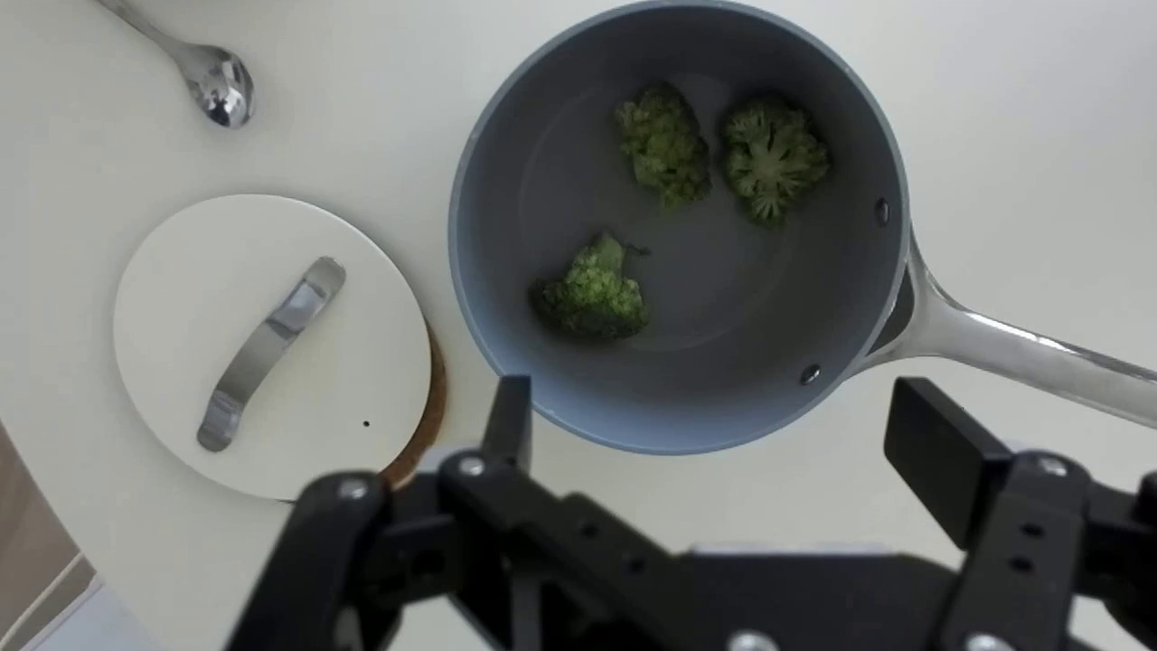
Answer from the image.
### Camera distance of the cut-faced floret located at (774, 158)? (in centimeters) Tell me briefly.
About 35.4 centimetres from the camera.

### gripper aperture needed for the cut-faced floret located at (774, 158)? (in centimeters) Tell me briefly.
roughly 5.0 centimetres

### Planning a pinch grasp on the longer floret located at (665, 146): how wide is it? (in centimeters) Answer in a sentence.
My estimate is 4.0 centimetres.

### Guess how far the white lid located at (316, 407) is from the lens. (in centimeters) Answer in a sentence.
I'd say 42.4 centimetres.

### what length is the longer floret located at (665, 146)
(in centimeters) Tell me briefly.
Somewhere around 6.3 centimetres.

